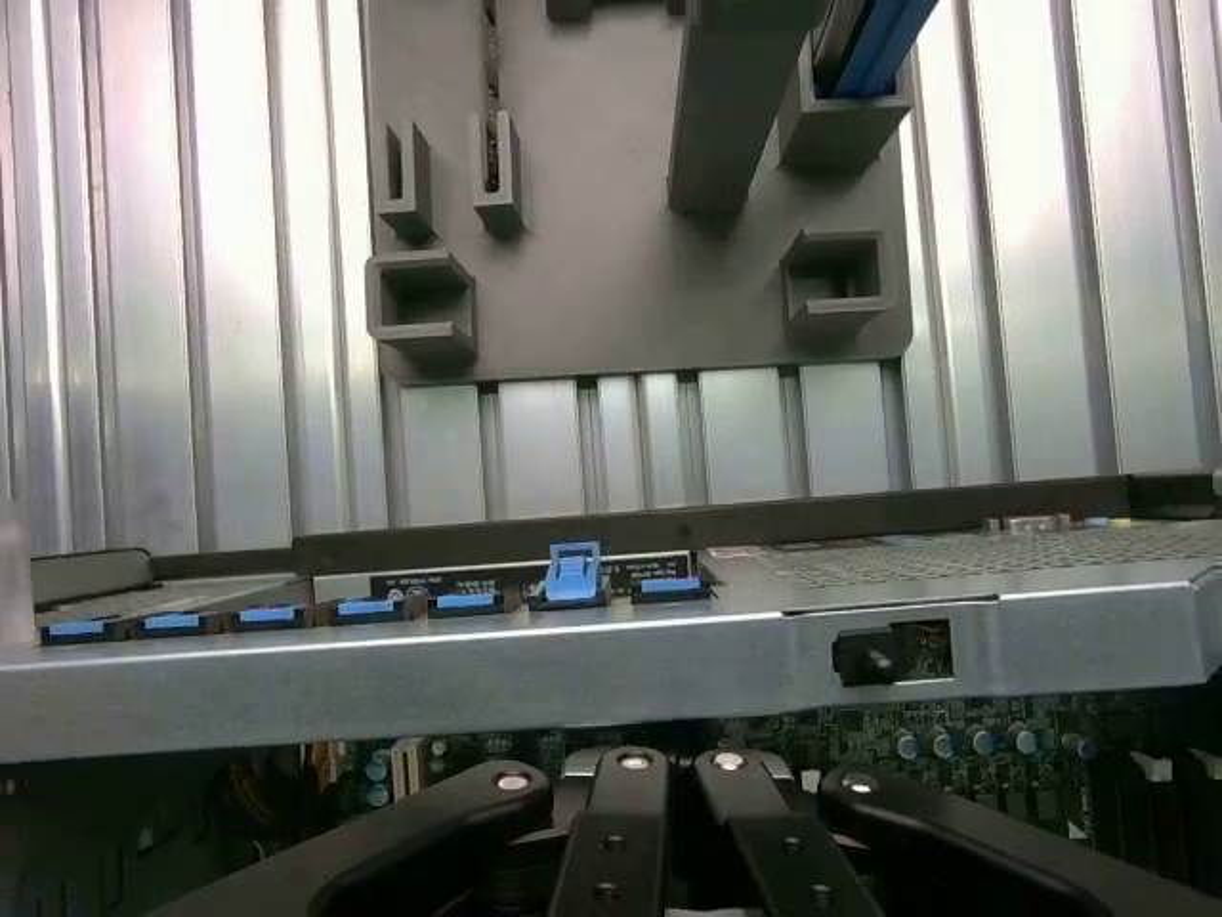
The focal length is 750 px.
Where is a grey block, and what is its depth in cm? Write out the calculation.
Location: (405, 157)
Edge pixels: (374, 185), (429, 182)
Apparent size = √((429 - 374)² + (185 - 182)²) = 55 px
Actual size ≈ 2.2 cm
Depth = focal length × actual size / apparent size = 750 × 2.2 / 55 = 30.0 cm
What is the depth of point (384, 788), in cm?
27.2
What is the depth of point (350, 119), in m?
0.32
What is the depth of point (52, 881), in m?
0.16
